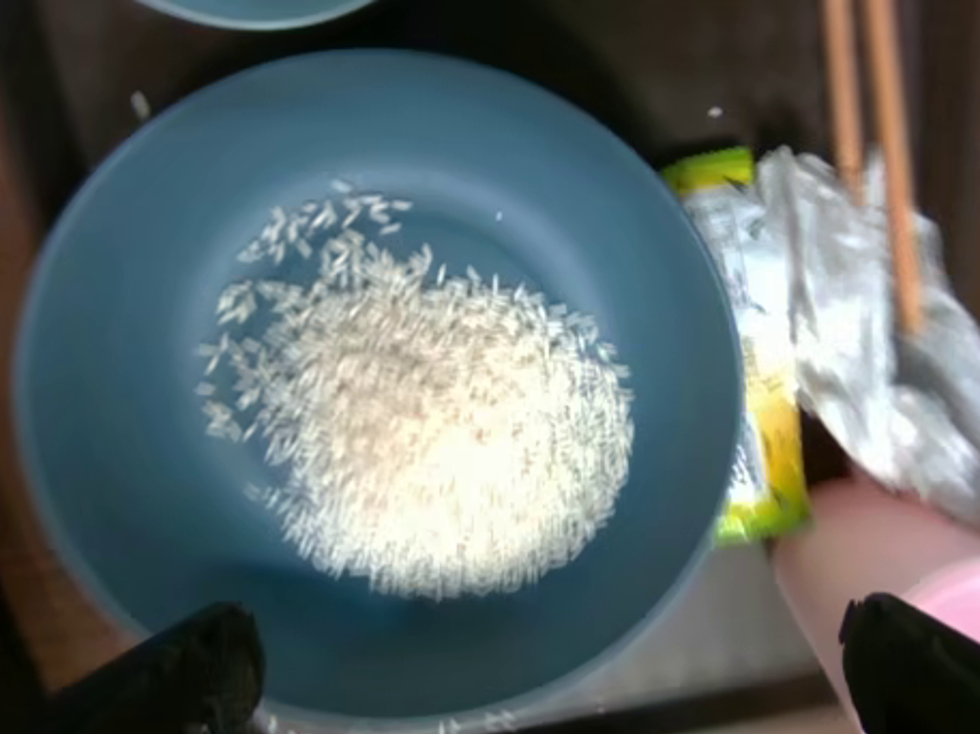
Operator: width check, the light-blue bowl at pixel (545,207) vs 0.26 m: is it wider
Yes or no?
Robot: no
